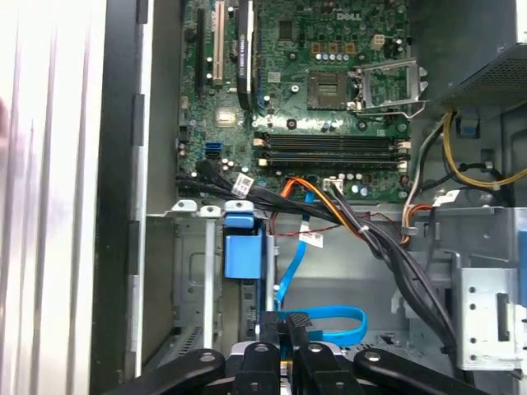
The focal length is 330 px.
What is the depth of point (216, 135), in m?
0.347
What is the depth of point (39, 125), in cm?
36.9
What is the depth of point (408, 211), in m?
0.323
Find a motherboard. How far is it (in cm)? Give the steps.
Position in the image: (277, 104)
Opposite edges: (180, 98), (403, 101)
Apparent size = √((403 - 180)² + (101 - 98)²) = 223 px
Real size ≈ 23.2 cm
Depth = focal length × real size / apparent size = 330 × 23.2 / 223 = 34.3 cm
